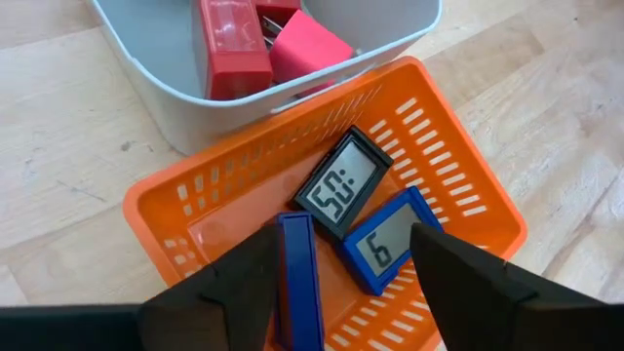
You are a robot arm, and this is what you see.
distance, fingertips to the small digital clock at [334, 193] = 7.4 centimetres.
